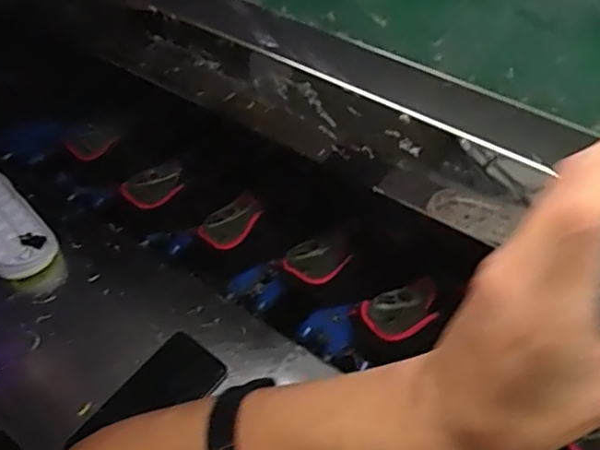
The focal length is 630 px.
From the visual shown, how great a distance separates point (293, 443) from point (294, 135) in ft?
0.79

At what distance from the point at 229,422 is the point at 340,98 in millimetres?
222

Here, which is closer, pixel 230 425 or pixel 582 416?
pixel 582 416

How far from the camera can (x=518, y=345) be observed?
0.751 feet

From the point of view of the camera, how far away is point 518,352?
0.23m

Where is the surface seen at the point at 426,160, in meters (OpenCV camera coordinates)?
(0.081, -0.041, 0.410)

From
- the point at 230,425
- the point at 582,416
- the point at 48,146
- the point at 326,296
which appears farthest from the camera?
the point at 48,146

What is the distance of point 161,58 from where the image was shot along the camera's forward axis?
0.52m

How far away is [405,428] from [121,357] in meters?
0.45

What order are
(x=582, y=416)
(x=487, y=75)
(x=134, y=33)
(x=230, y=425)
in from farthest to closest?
(x=134, y=33)
(x=487, y=75)
(x=230, y=425)
(x=582, y=416)

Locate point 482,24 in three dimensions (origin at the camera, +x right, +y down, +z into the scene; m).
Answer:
(0.129, -0.142, 0.451)

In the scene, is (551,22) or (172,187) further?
(172,187)

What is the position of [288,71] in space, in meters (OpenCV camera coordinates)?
(-0.008, -0.106, 0.435)

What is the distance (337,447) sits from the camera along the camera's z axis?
30.0 centimetres

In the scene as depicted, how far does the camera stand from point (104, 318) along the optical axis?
696 millimetres

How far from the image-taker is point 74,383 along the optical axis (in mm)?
651

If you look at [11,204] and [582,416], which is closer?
[582,416]

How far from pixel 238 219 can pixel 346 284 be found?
0.15 meters

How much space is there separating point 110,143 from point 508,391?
68.4 centimetres

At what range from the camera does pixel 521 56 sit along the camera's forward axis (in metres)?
0.42

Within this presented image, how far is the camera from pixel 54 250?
2.443ft

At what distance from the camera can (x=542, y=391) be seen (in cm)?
23.9

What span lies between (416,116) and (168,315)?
0.41 meters
